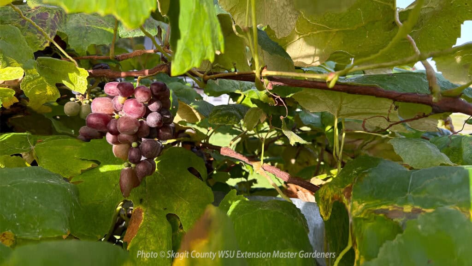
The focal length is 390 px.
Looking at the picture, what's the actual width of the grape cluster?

roughly 8.2 cm

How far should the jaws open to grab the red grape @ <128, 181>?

roughly 1.7 cm

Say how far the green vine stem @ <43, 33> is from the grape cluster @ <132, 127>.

roughly 14.2 cm

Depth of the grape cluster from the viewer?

roughly 33.0 cm

